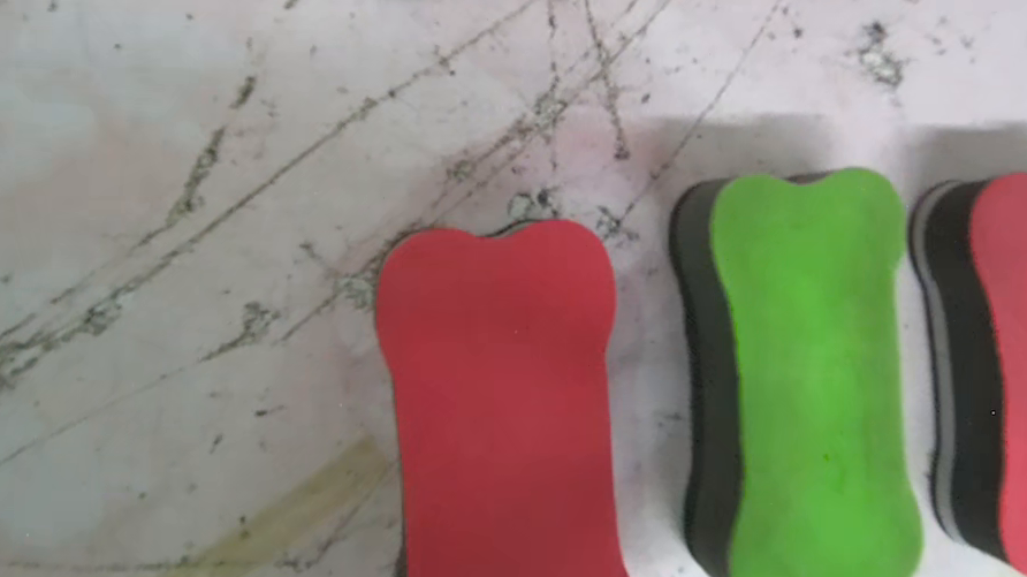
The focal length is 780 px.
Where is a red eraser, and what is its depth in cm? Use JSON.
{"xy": [493, 312], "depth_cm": 12.0}
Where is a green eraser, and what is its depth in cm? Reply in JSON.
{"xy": [800, 518], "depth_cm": 13.1}
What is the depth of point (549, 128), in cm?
14.3
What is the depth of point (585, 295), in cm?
12.3
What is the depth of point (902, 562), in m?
0.136
